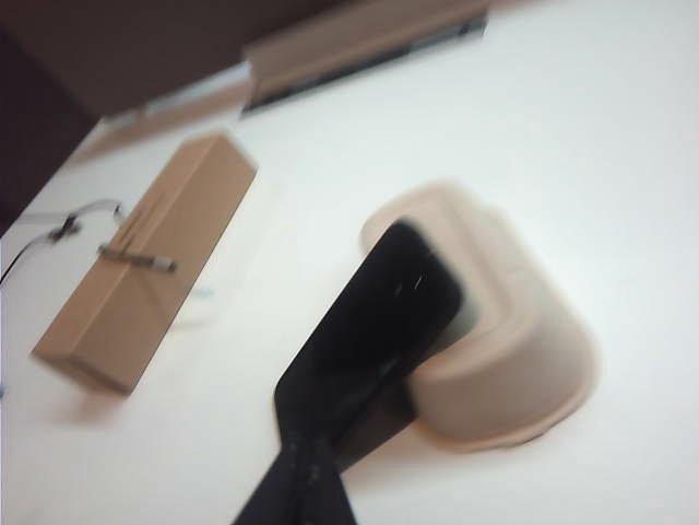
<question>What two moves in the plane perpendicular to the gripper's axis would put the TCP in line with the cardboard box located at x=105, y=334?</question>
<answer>21.0 cm to the left, 19.4 cm down</answer>
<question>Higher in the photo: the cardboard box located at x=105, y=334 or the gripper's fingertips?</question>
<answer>the cardboard box located at x=105, y=334</answer>
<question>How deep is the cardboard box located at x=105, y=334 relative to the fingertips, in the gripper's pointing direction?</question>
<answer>26.3 cm</answer>
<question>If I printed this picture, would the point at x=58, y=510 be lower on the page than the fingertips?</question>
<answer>yes</answer>
